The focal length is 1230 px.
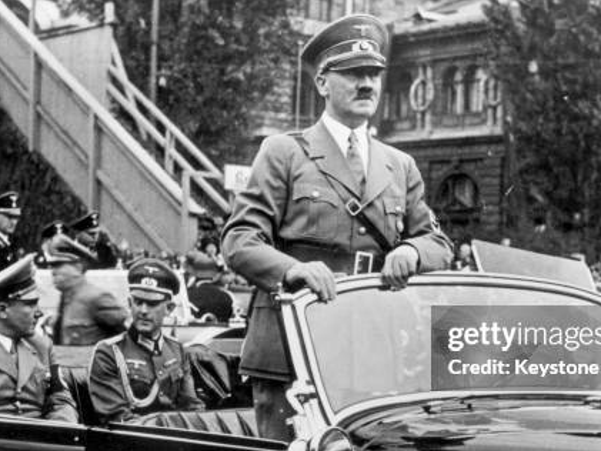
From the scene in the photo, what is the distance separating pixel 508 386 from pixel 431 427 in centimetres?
43

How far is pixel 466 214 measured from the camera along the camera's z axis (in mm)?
37951

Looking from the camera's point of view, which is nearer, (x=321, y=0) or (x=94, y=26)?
(x=94, y=26)

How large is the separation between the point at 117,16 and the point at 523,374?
68.0 ft

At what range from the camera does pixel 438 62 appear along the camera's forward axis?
1513 inches

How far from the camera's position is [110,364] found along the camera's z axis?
516 cm

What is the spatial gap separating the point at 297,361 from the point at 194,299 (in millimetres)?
6618

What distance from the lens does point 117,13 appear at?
23651mm

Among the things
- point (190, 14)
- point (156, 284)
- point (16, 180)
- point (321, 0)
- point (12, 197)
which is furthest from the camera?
point (321, 0)

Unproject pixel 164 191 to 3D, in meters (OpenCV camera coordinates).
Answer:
(-1.70, -0.42, 15.54)

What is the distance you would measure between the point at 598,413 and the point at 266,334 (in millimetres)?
1059

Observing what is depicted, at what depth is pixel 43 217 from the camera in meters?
16.3

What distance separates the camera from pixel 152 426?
3897 mm

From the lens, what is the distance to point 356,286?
352 cm

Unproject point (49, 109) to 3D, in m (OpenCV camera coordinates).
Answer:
(-3.31, -1.53, 16.41)

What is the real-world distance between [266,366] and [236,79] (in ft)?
67.4

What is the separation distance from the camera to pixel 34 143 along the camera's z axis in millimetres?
16572

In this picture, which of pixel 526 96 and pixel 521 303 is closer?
pixel 521 303

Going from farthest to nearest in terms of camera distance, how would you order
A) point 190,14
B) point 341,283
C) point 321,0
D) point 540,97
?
point 321,0
point 540,97
point 190,14
point 341,283

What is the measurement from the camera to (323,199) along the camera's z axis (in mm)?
3988

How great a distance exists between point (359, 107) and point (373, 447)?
126 centimetres

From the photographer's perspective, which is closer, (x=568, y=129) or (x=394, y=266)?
(x=394, y=266)

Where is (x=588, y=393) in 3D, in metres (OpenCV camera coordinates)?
(0.86, 0.50, 3.63)
